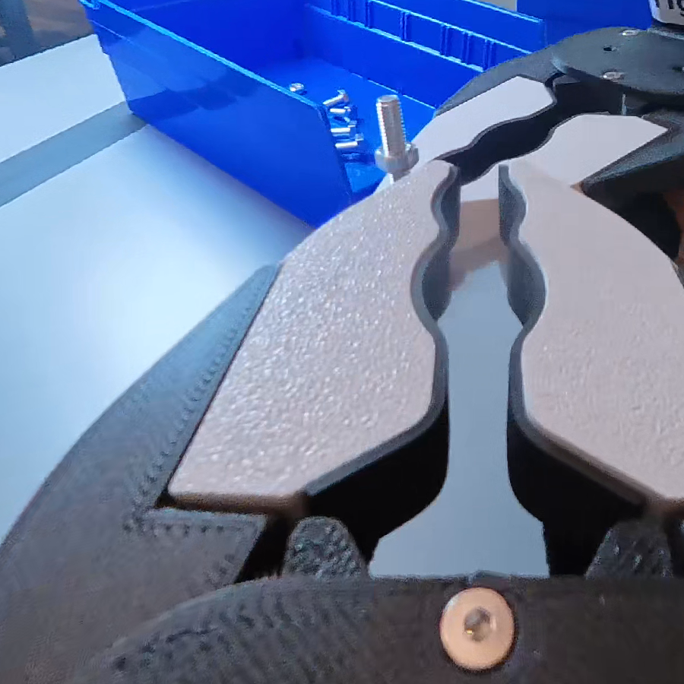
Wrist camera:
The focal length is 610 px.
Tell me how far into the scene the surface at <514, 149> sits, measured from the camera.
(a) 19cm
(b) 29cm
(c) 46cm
a
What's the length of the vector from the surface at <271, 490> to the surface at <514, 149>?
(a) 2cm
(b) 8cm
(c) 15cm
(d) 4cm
c
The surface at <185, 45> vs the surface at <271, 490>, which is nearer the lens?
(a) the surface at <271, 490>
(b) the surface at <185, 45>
a
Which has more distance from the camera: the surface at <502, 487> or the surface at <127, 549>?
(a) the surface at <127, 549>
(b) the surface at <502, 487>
b
